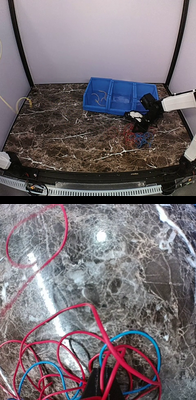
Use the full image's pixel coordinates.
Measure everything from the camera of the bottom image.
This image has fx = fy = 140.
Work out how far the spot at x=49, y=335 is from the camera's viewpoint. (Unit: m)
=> 0.106m
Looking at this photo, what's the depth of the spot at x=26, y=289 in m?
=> 0.111m
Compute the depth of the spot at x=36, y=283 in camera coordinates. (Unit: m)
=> 0.109m
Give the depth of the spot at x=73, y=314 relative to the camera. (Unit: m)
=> 0.102m
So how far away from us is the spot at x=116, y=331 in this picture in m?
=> 0.096m
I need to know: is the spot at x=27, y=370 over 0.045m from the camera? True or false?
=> true
